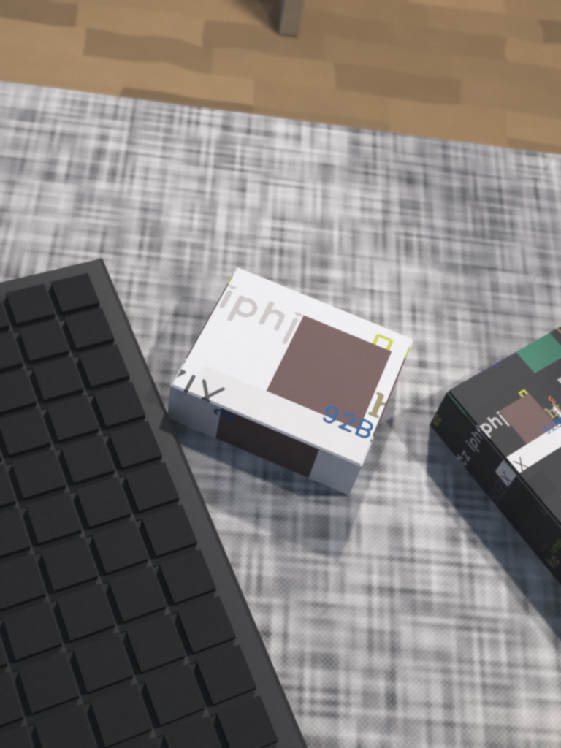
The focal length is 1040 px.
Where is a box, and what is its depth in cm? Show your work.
Location: (288, 380)
Endpoints: (197, 338), (381, 417)
Size in pixels = √((381 − 197)² + (417 − 338)²) = 200 px
Real size ≈ 8.0 cm
Depth = focal length × real size ÷ size in pixels = 1040 × 8.0 ÷ 200 = 41.6 cm
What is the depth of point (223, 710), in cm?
35.3
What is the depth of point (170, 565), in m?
0.38
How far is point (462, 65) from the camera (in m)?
1.67
